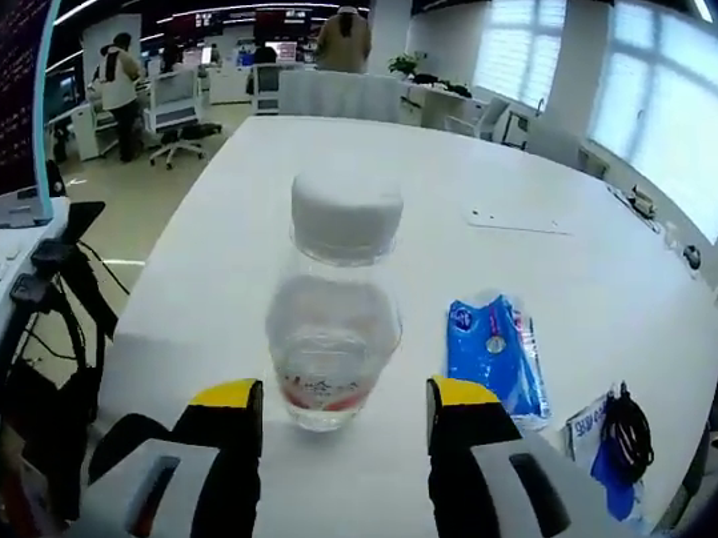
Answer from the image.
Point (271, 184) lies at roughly 42.2 cm from the camera.
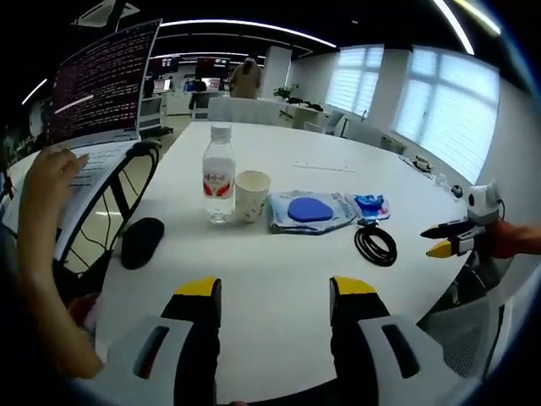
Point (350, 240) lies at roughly 34.6 cm from the camera.
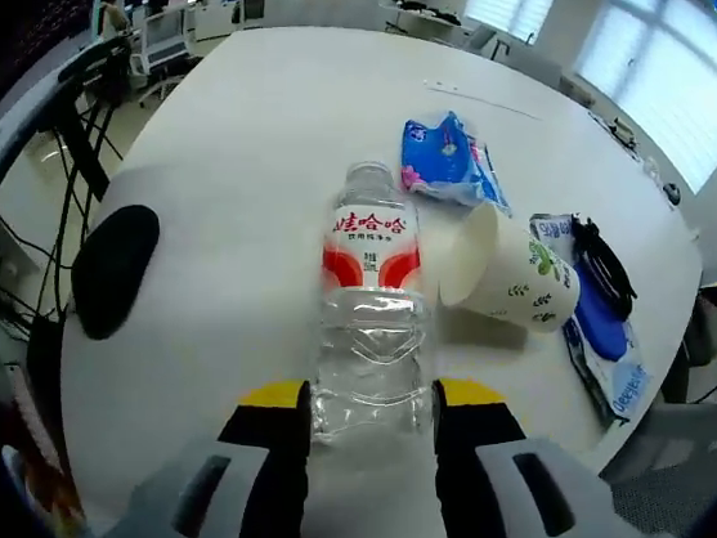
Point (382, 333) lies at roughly 10.3 cm from the camera.
